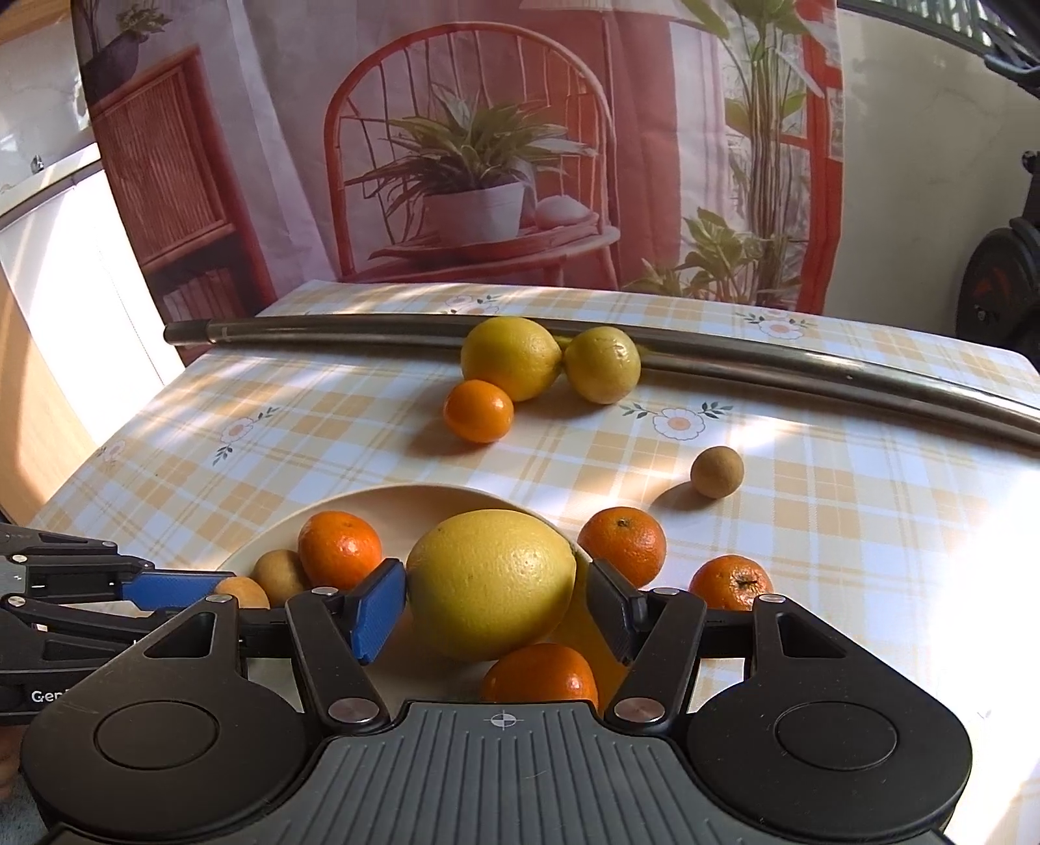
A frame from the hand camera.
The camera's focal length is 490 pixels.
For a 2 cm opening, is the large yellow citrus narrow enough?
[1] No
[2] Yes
1
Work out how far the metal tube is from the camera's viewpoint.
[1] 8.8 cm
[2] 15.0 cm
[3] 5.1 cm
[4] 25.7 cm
4
